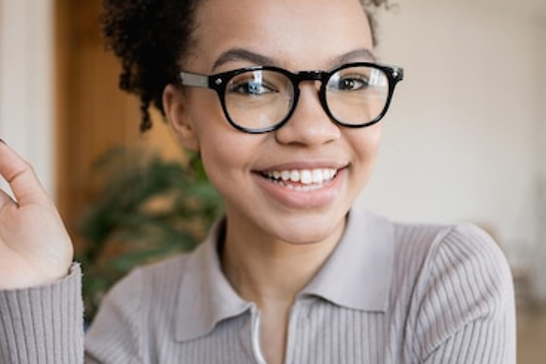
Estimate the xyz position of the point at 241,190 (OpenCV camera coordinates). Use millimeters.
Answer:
(-40, 11, 1018)

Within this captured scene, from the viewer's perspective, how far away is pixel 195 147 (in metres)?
1.17

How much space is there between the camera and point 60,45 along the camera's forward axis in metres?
5.52

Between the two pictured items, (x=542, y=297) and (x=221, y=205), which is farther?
(x=542, y=297)

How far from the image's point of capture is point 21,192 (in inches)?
33.7

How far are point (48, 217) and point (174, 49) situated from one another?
384mm

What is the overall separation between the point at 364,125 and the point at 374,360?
0.99 feet

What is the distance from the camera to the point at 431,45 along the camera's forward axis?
326 inches

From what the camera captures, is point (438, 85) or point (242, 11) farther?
point (438, 85)

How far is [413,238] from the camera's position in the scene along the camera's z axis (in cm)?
113

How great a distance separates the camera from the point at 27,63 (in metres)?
5.23

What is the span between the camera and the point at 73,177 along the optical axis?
5495mm

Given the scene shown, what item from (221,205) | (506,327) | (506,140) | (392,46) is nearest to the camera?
(506,327)

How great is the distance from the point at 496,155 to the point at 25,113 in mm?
5615

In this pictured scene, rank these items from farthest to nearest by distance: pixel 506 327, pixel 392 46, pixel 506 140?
pixel 506 140
pixel 392 46
pixel 506 327

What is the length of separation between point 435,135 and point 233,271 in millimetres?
7333

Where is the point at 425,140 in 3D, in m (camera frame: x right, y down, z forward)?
(1.53, -0.42, 8.16)

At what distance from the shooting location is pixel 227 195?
1039 mm

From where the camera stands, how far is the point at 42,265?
0.84 meters

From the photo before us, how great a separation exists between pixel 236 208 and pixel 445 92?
769 cm

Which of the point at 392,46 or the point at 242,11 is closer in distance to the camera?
the point at 242,11

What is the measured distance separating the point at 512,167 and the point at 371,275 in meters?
8.58

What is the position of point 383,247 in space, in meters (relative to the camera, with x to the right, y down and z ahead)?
(0.16, 0.09, 1.14)
